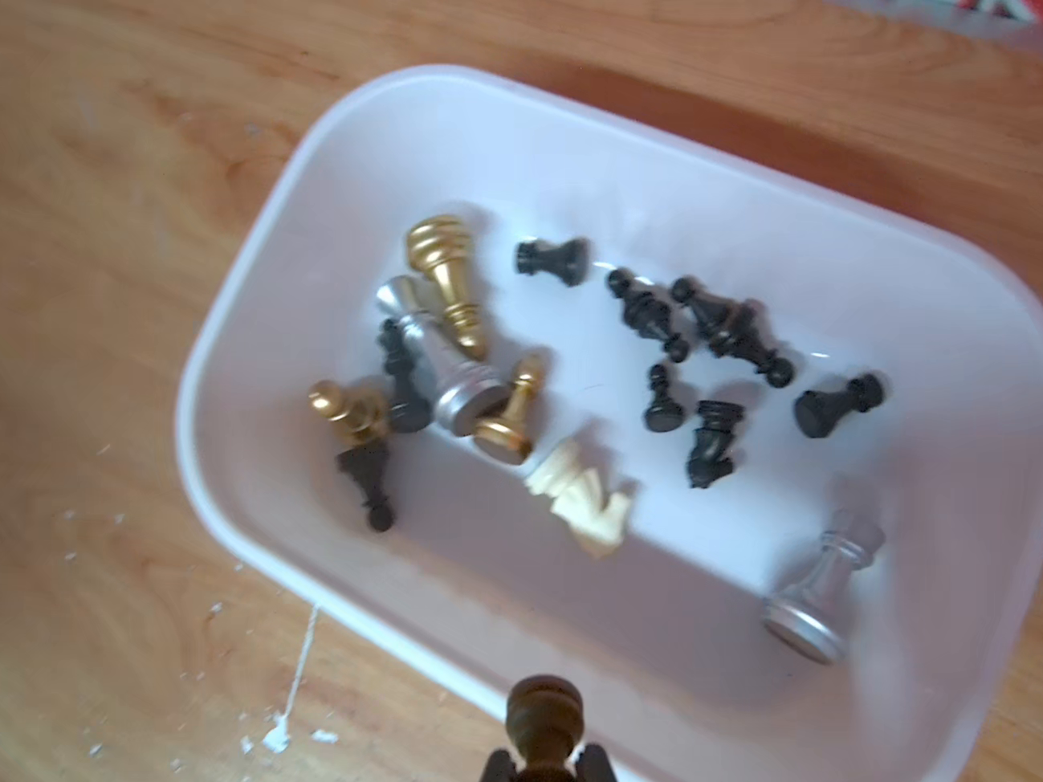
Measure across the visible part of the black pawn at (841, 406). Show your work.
Physical span ≈ 3.2 cm
Edges: (795, 420), (883, 395)
Apparent span = √((883 − 795)² + (420 − 395)²) = 91 px
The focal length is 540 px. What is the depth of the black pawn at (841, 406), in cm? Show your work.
Depth = focal length × physical span / apparent span = 540 × 3.2 / 91 = 19.0 cm
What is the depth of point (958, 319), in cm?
16.1
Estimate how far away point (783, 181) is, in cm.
15.8
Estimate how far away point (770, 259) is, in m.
0.184
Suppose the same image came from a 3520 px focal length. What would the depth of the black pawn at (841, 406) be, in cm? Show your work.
Depth = focal length × physical span / apparent span = 3520 × 3.2 / 91 = 123.8 cm
